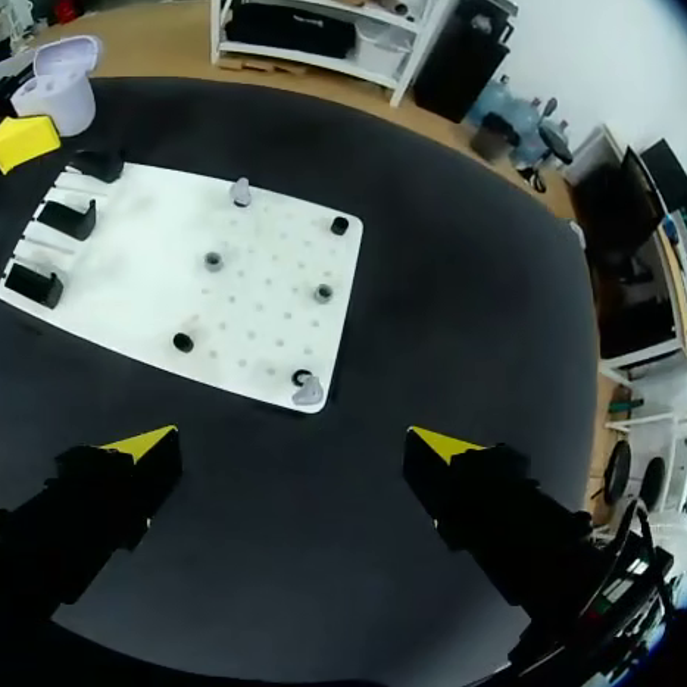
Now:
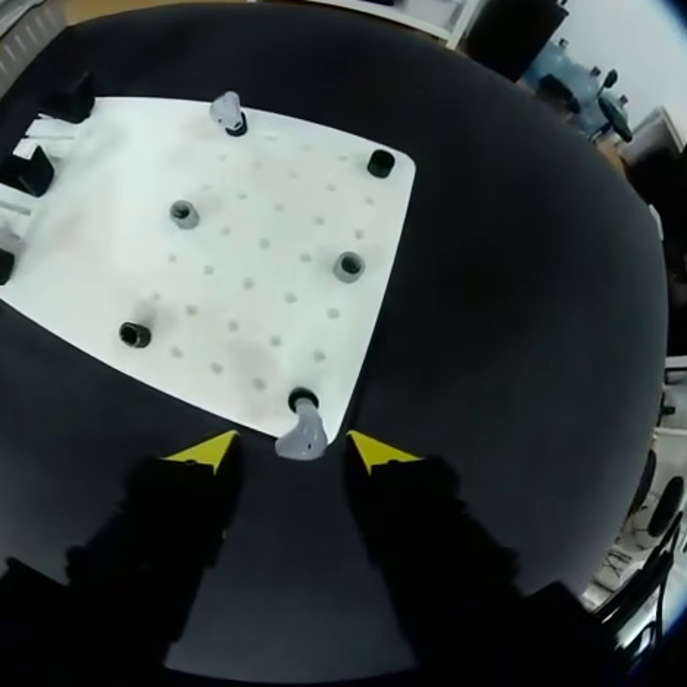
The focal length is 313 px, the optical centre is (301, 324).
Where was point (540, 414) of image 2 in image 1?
[473, 387]
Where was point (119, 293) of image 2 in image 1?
[166, 315]
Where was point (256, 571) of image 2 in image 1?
[276, 526]
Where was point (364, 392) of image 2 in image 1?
[339, 374]
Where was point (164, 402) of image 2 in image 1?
[201, 392]
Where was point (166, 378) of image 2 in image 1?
[205, 373]
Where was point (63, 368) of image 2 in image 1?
[112, 374]
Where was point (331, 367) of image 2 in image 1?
[316, 357]
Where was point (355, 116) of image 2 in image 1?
[320, 190]
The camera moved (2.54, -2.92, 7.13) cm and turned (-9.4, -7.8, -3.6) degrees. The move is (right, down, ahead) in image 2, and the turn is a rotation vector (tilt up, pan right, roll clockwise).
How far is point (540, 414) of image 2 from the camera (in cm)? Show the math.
Same point in image 1: (473, 387)
Lens distortion: too large to triangulate
Depth ≈ 14.5 cm
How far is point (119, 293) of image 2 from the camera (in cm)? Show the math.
Same point in image 1: (166, 315)
Lens distortion: too large to triangulate
Depth ≈ 13.4 cm
